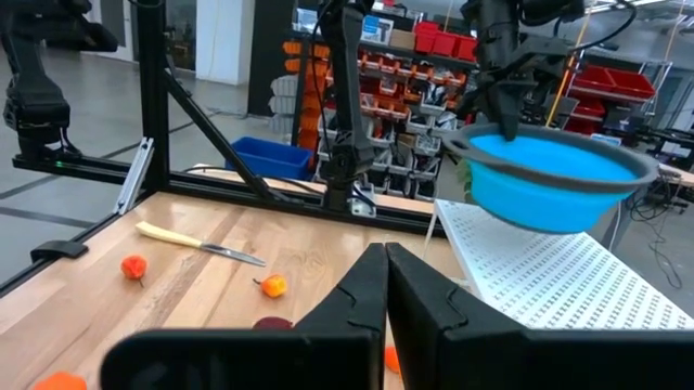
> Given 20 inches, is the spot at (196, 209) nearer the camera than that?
nope
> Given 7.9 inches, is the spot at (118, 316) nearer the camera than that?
nope
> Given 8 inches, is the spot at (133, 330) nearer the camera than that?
nope
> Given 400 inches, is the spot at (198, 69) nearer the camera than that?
yep
